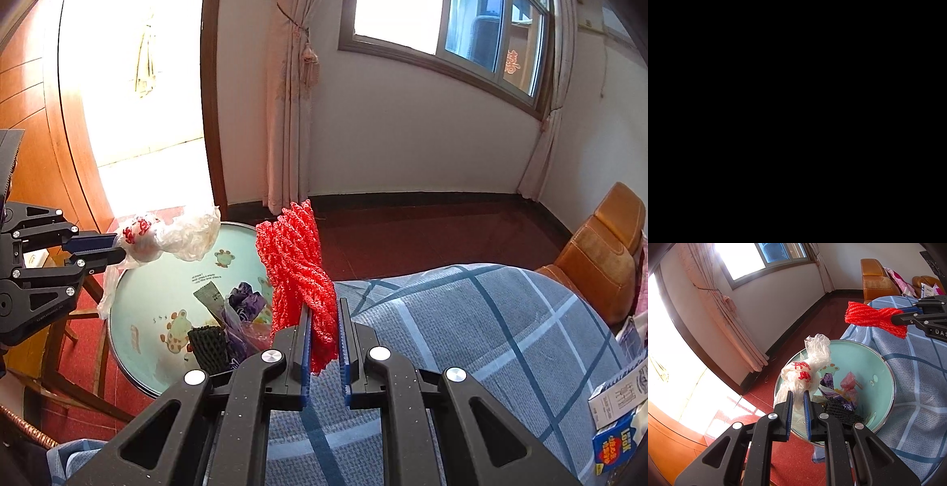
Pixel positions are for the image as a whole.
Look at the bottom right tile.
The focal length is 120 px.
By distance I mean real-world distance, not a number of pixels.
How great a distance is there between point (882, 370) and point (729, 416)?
129.8 cm

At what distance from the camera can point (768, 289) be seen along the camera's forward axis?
1.036 m

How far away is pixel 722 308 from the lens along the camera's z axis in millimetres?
616

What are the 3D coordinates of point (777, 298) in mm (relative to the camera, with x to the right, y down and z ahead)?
(-239, -789, 1163)

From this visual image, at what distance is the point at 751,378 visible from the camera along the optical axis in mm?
1083

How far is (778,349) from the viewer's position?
1.351 m

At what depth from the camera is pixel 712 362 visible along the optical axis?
2.466 ft

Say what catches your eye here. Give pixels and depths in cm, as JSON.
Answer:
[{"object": "plastic bag", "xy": [807, 370], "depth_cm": 12.8}, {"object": "basin", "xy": [878, 362], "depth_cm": 18.9}]

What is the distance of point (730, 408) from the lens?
1.037 metres

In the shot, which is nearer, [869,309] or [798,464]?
[869,309]

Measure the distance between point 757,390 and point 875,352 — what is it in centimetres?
106.7

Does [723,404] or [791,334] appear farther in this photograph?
[791,334]

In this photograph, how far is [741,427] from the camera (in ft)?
0.205

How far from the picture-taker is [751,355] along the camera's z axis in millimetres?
918

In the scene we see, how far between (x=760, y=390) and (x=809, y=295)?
1632 millimetres

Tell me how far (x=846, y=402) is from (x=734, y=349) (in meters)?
0.930

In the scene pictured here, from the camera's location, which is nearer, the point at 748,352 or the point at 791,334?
the point at 748,352

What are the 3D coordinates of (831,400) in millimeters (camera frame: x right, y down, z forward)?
(82, 87, 268)
